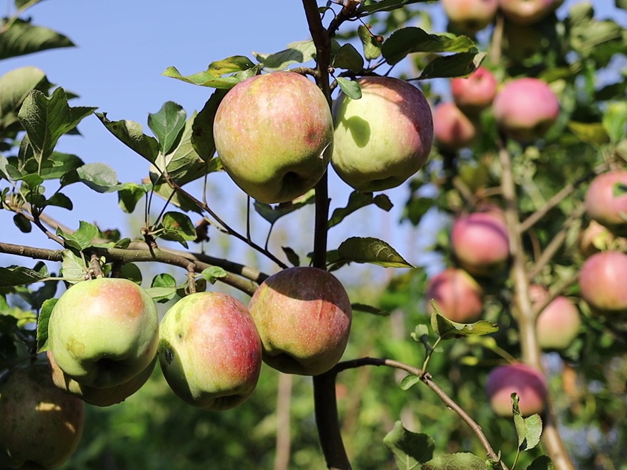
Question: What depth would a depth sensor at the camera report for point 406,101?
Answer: around 77.7 cm

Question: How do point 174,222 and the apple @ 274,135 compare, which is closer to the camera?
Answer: the apple @ 274,135

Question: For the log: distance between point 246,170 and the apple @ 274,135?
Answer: around 3.1 cm

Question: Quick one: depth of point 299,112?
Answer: around 72.1 cm

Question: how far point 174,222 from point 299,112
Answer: around 17.2 cm

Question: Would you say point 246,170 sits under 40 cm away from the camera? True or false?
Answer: false

